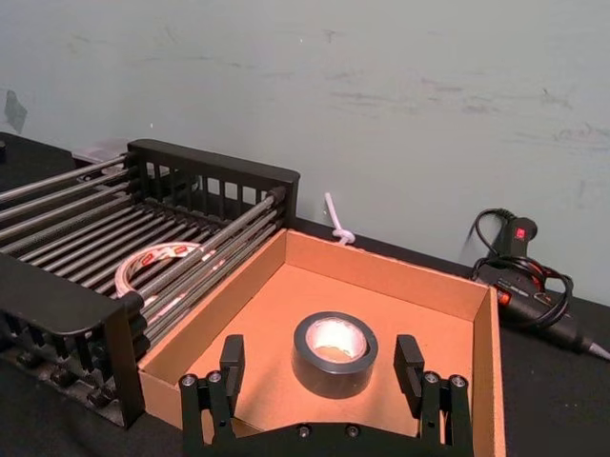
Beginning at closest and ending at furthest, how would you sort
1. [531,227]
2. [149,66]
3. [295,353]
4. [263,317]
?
[295,353], [263,317], [531,227], [149,66]

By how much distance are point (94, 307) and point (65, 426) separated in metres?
0.09

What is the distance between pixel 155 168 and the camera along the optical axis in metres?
0.43

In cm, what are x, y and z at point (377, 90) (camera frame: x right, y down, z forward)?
(7.5, -15.2, 39.6)

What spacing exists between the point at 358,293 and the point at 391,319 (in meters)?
0.04

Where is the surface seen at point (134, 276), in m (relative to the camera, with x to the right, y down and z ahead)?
(-0.159, 0.040, 0.346)

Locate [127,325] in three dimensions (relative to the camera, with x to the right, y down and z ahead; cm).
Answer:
(-9.6, 4.9, 19.9)

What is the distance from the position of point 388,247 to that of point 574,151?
0.668 feet

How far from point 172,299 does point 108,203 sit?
0.781 feet

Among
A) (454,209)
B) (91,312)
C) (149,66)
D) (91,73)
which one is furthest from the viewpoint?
(91,73)

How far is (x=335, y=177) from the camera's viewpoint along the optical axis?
45.7 centimetres

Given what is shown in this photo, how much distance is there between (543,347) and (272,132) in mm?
366

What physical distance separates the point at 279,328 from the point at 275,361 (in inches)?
1.38

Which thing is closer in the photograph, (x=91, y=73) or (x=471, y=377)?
(x=471, y=377)

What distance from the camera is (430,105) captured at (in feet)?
1.24

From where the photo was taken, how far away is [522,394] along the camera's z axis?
26.7cm

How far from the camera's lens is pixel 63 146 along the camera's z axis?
67.7cm

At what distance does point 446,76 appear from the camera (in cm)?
36.2

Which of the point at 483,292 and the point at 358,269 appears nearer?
the point at 483,292

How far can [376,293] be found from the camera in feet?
1.18

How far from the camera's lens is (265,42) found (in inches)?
16.93

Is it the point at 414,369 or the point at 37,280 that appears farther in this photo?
the point at 37,280

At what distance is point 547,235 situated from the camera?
14.87 inches
